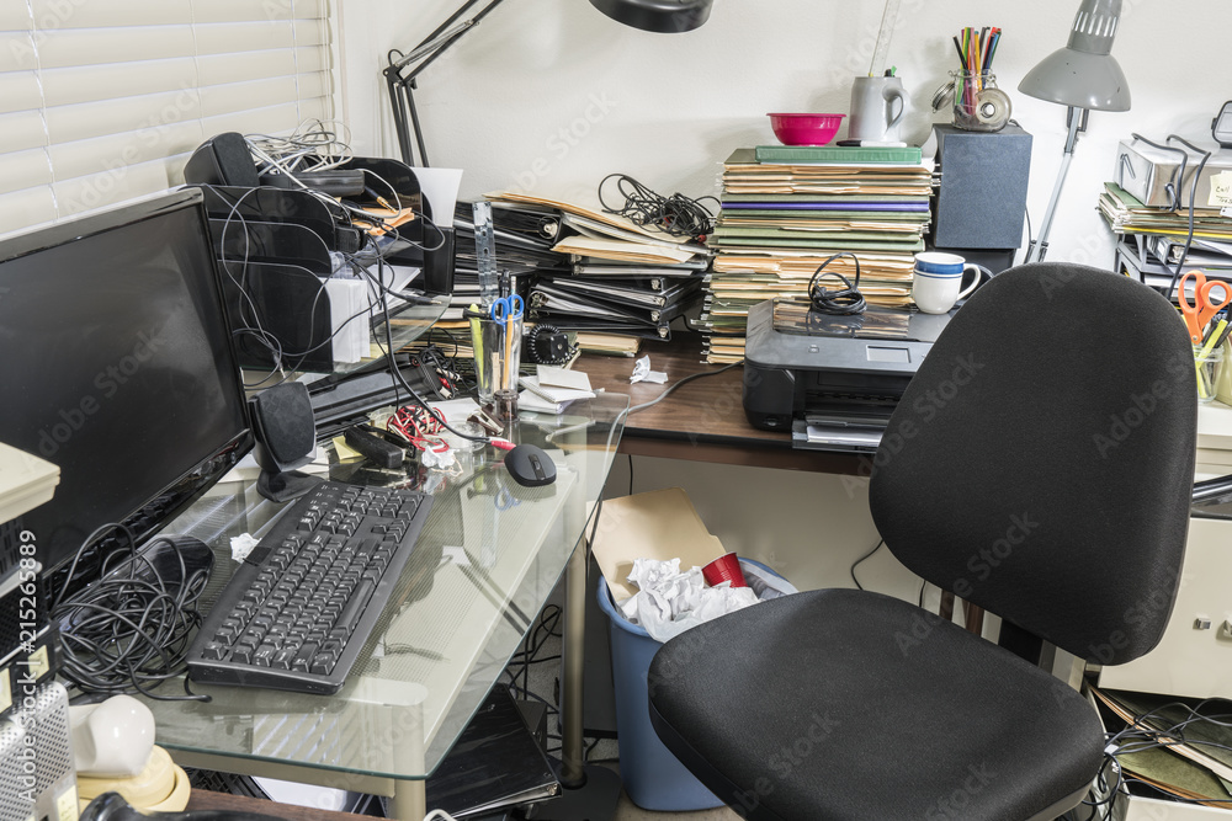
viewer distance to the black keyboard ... 1.5 meters.
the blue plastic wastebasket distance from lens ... 2.2 meters.
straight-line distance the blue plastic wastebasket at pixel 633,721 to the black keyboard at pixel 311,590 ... 0.8 meters.
